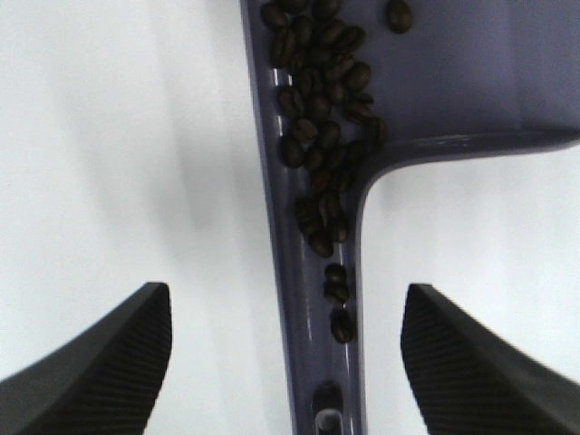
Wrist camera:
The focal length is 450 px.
Input: Determine whether the handle channel located at 308,300 is located at a distance greater than 0.098 metres from the camera. Reply YES or NO.
Output: YES
Input: What's the depth of the coffee beans located at 317,119 in this frame, in metres? Roughly is fine.
Output: 0.15 metres
Input: Is the distance from the camera to the spot at pixel 73,259 greater than the distance to the spot at pixel 314,20? Reply YES or NO.
Output: YES
Input: Not the pixel distance, the real one: how far is the coffee beans located at 317,119 from the handle channel located at 308,300, in metres? Roughly is fine.
Output: 0.07 metres
Input: Estimate the camera's range to the spot at pixel 75,234. Measure in metres. Roughly is fine.
Output: 0.17 metres
Input: Give the depth of the spot at pixel 45,321 relative to the camera. Measure in metres. Roughly is fine.
Output: 0.18 metres
